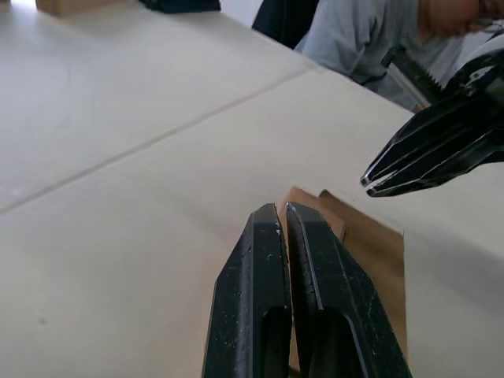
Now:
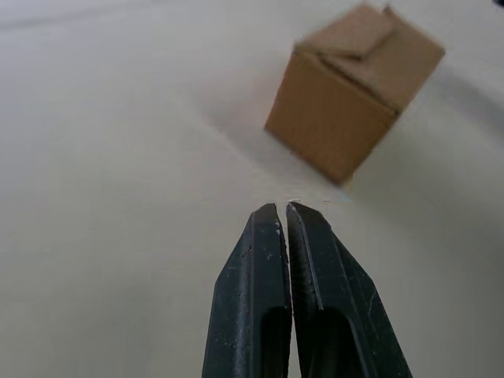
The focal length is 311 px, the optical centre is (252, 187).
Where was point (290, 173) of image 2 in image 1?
out of view
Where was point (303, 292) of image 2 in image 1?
on the gripper
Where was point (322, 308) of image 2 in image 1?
on the gripper
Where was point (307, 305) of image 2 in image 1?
on the gripper
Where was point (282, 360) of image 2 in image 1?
on the gripper
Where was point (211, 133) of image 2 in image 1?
out of view
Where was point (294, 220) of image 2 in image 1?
on the gripper
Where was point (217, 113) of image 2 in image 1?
out of view
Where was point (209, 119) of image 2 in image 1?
out of view
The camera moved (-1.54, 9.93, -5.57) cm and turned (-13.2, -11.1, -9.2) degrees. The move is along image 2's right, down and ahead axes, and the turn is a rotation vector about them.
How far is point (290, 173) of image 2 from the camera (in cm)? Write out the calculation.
In image 1: out of view, so can't triangulate
Depth by eye: about 20.0 cm
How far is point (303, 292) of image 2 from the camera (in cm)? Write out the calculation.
In image 1: it moves with the camera, so can't triangulate
Depth by eye: about 6.5 cm
